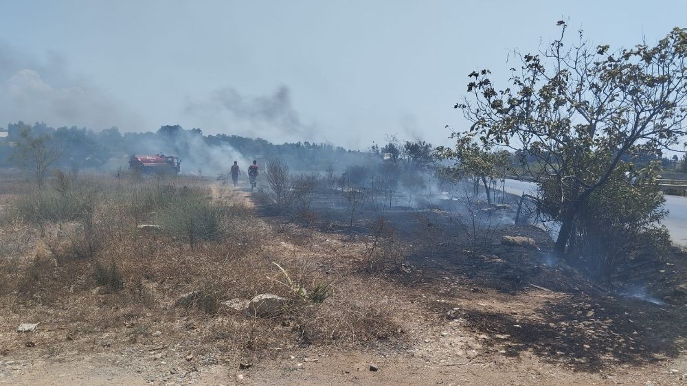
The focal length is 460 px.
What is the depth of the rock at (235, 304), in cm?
530.5
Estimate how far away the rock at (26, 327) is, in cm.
468.0
